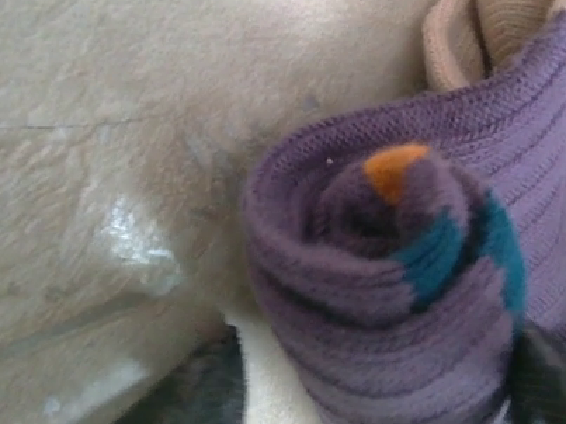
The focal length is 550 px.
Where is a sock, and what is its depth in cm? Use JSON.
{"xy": [396, 289], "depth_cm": 7.2}
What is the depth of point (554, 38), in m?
0.094
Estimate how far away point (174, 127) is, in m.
0.082
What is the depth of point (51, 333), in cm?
7.6
